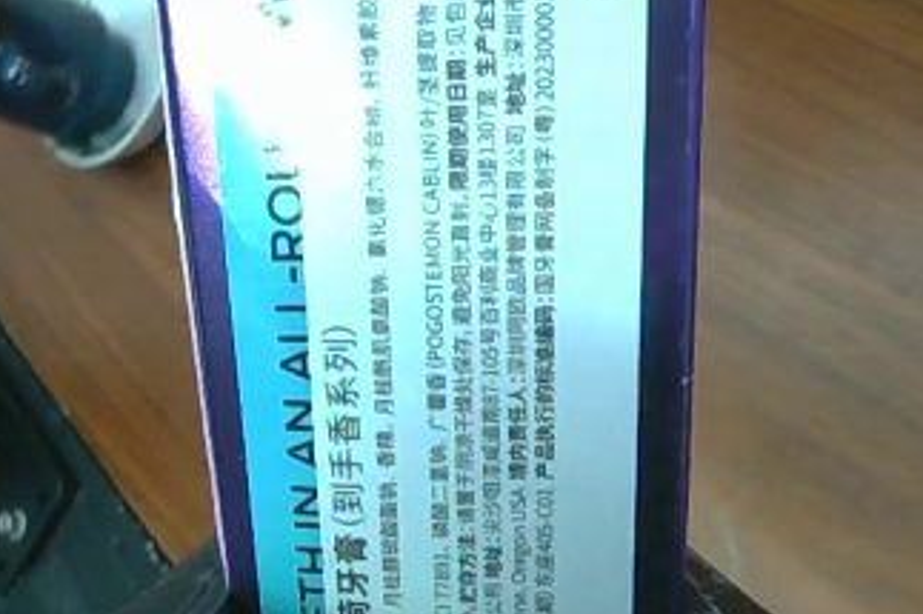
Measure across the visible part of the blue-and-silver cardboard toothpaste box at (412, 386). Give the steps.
Physical span ≈ 4.4 cm
Endpoints: (204, 386), (687, 386)
Span in pixels = 687 - 204 = 483 px
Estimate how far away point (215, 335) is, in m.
0.103
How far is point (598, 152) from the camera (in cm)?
9.7
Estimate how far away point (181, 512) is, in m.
0.465
